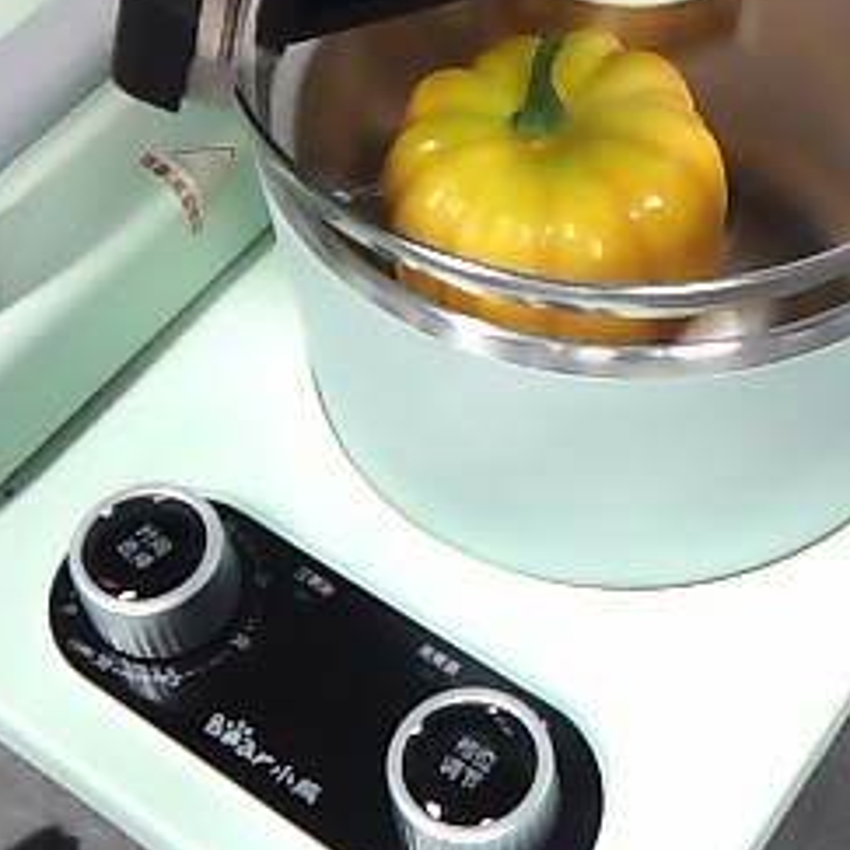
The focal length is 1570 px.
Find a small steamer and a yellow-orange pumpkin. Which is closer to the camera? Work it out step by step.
Small steamer: pixel (641, 456), depth ≈ 30.2 cm
Yellow-orange pumpkin: pixel (557, 155), depth ≈ 34.6 cm
Depths: 30.2 < 34.6
Closer: small steamer
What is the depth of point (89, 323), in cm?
36.4
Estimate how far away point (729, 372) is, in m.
0.28
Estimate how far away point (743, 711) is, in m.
0.33
